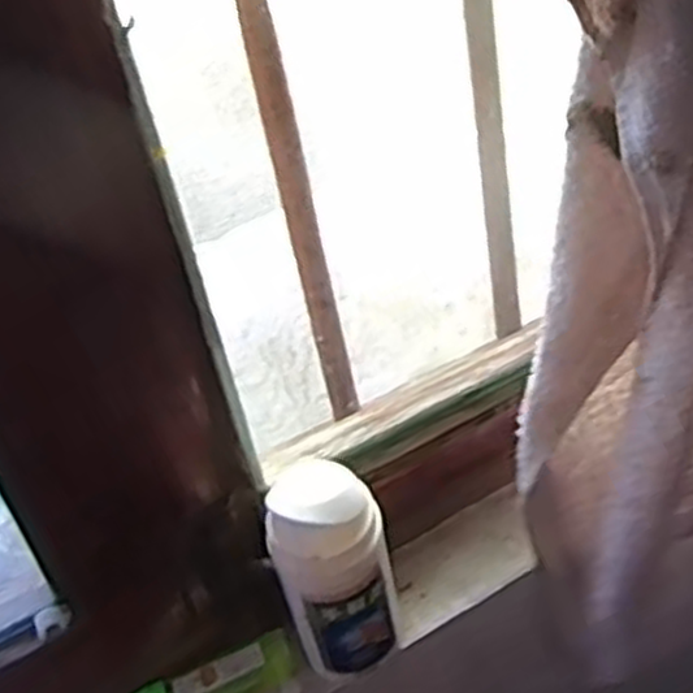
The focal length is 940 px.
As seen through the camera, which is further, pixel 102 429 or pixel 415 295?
pixel 415 295

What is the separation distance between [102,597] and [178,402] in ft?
0.328

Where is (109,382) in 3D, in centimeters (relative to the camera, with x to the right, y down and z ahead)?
(-9.0, 1.3, 37.2)

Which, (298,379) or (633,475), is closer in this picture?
(633,475)

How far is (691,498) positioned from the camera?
17.56 inches

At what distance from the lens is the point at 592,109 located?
0.366 m

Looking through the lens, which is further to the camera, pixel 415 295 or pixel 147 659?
pixel 415 295

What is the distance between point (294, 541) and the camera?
0.391 meters

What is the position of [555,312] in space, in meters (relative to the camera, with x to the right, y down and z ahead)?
(0.096, -0.016, 0.426)

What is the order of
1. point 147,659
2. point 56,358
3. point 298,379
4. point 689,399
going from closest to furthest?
point 56,358 → point 689,399 → point 147,659 → point 298,379

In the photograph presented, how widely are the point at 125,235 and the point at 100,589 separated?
0.554ft

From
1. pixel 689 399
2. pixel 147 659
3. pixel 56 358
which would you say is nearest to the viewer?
pixel 56 358

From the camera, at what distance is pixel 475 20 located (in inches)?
17.08

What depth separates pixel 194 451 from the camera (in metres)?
0.413

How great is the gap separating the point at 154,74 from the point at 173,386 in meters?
0.140

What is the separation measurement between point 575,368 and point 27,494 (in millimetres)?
245

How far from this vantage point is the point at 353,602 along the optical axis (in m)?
0.418

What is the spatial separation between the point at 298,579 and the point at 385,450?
9.3 centimetres

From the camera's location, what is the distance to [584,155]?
1.244 feet

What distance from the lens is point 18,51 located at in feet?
0.971

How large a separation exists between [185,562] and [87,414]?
103 millimetres

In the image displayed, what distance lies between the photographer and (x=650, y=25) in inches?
12.65

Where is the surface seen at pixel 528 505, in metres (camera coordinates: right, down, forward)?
(0.092, 0.079, 0.479)
